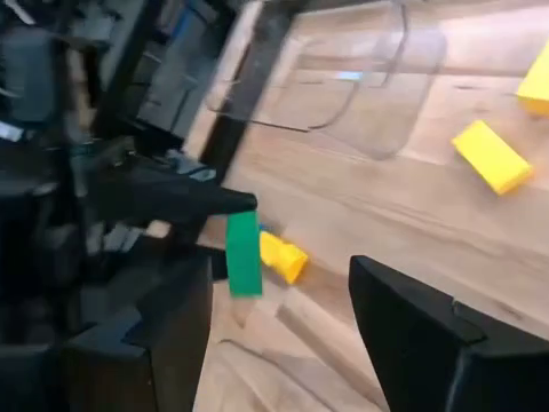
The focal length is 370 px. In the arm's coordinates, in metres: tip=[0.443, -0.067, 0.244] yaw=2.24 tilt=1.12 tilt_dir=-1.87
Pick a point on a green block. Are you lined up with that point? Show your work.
Green block: pixel (241, 230)
Where the gripper would land, going straight down: (544, 343)
Gap right in the image ≈ -0.056 m
Gap up in the image ≈ 0.039 m
Image right, in the arm's axes = (cos(yaw), sin(yaw)) = (cos(2.24), sin(2.24)) = (-0.620, 0.784)
Image up, in the arm's axes = (-sin(yaw), cos(yaw)) = (-0.784, -0.620)
Move = gap right × image right + gap up × image up = -0.056 × (-0.620, 0.784) + 0.039 × (-0.784, -0.620) = (0.004, -0.068) m
New position = tip + move = (0.443, -0.067) + (0.004, -0.068) = (0.447, -0.135) m
Distance to move = √(0.004² + (-0.068)²) = 0.068 m
Lined up (within 0.02 m)? 0.068 ≥ 0.02, so no
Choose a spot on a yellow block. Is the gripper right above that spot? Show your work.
Yellow block: pixel (501, 166)
Where the gripper would land, going straight down: (544, 343)
Gap right in the image ≈ 0.016 m (measured parallel to the ground, though from here the point appears left of the landing spot)
Gap up in the image ≈ 0.129 m
Image right, in the arm's axes = (cos(yaw), sin(yaw)) = (cos(2.24), sin(2.24)) = (-0.620, 0.784)
Image up, in the arm's axes = (-sin(yaw), cos(yaw)) = (-0.784, -0.620)
Move = gap right × image right + gap up × image up = 0.016 × (-0.620, 0.784) + 0.129 × (-0.784, -0.620) = (-0.111, -0.067) m
New position = tip + move = (0.443, -0.067) + (-0.111, -0.067) = (0.332, -0.134) m
Distance to move = √((-0.111)² + (-0.067)²) = 0.130 m
Lined up (within 0.02 m)? 0.130 ≥ 0.02, so no
